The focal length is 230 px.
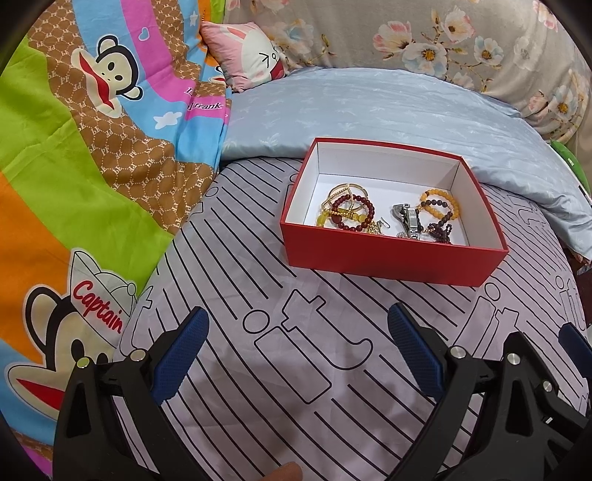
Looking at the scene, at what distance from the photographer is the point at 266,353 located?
185 millimetres

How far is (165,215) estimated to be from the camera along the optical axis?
34.7cm

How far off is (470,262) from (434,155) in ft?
0.596

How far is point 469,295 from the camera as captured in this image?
190 mm

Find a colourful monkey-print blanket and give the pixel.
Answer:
[74, 166]

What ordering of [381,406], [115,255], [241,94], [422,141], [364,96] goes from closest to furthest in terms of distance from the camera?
[381,406] < [115,255] < [422,141] < [364,96] < [241,94]

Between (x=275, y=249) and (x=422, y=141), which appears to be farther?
(x=422, y=141)

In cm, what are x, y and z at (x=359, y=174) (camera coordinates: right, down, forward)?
(9.7, -10.2, 33.3)

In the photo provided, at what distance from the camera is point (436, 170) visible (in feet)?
0.938

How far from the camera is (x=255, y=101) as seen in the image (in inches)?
22.22

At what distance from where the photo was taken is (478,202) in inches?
8.30

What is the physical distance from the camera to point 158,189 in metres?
0.343

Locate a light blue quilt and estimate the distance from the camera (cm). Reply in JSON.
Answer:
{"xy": [369, 111], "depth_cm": 45.2}

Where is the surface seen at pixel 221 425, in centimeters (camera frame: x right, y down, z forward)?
(-6.4, 16.0, 14.1)

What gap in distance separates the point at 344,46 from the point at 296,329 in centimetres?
111.1

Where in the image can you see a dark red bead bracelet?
(350, 212)

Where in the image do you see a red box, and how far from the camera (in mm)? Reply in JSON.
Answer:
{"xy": [389, 255], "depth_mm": 189}

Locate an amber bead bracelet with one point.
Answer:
(439,202)

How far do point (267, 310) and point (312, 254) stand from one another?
6.9cm

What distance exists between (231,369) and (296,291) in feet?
0.331

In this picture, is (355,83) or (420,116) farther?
(355,83)

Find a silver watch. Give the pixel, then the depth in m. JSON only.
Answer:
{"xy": [409, 218], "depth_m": 0.249}

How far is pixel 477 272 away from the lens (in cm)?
17.6
